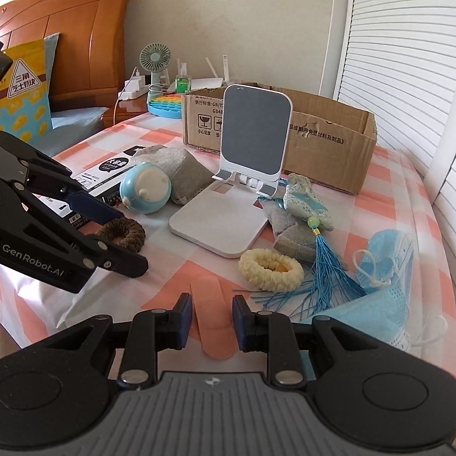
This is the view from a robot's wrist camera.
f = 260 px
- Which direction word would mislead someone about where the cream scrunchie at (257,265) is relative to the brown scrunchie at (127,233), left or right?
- Left.
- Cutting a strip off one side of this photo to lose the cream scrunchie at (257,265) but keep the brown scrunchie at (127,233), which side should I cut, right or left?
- Right.
